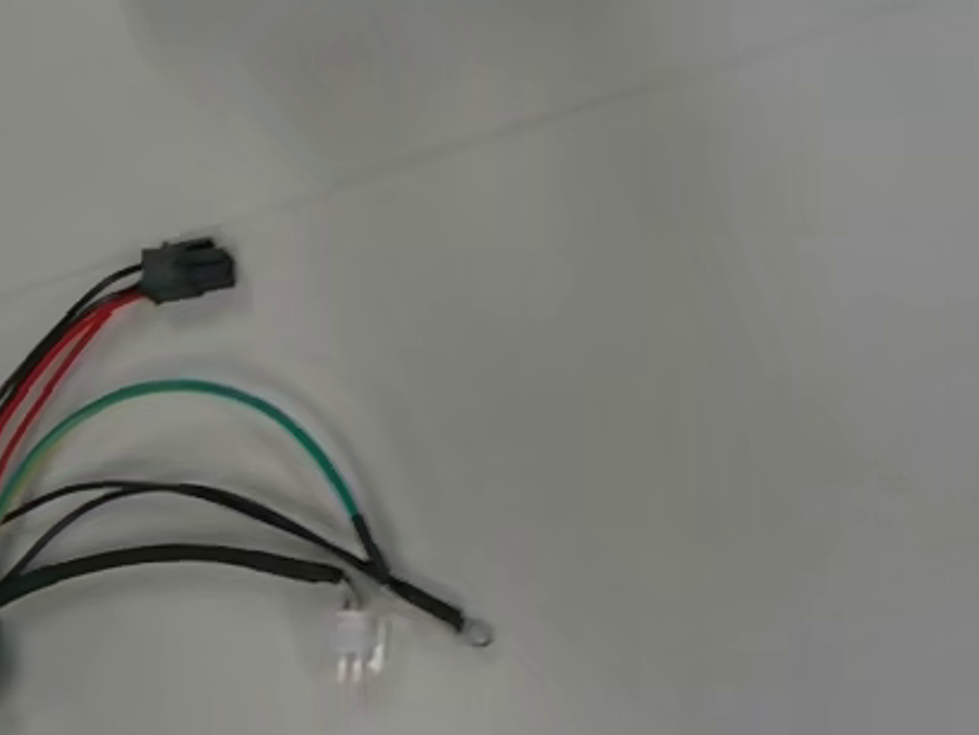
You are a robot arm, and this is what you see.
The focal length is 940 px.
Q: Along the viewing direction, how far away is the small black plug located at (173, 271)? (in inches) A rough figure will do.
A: 11in
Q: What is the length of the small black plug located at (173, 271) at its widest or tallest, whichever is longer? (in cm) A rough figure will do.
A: 3cm
